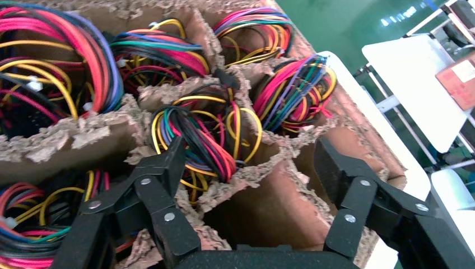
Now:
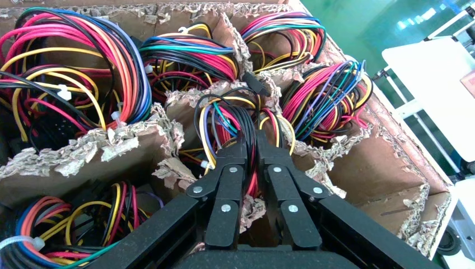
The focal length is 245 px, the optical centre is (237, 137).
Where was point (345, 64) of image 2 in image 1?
[312, 58]
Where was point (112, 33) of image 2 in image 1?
[82, 28]
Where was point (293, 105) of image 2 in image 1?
[264, 97]
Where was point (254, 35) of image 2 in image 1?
[226, 30]
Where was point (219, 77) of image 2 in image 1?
[190, 72]
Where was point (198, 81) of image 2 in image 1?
[173, 76]
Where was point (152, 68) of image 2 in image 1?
[125, 62]
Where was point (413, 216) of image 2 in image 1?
hidden
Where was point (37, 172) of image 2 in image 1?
[8, 158]
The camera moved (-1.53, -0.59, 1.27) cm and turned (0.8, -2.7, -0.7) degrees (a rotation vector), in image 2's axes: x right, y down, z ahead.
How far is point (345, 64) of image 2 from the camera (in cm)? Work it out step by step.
Match in image 1: (312, 58)
Lens distortion: small
Corrected for the turn = (312, 58) rotated by (-0.8, 2.7, 0.7) degrees = (325, 62)
Disparity in x = 325 - 345 = -20 px
Pixels from centre = 325 - 237 = 88 px
Depth = (focal length * move right - pixels from centre * move ahead) / disparity = (245 * (-1.53) - 88 * 1.27) / (-20) = (-374.85 - 111.76) / (-20) = -486.61 / (-20) = 24.3 cm
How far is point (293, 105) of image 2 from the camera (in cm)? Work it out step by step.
Match in image 1: (264, 97)
Lens distortion: small
Corrected for the turn = (264, 97) rotated by (-0.8, 2.7, 0.7) degrees = (276, 101)
Disparity in x = 276 - 293 = -17 px
Pixels from centre = 276 - 237 = 39 px
Depth = (focal length * move right - pixels from centre * move ahead) / disparity = (245 * (-1.53) - 39 * 1.27) / (-17) = (-374.85 - 49.53) / (-17) = -424.38 / (-17) = 25.0 cm
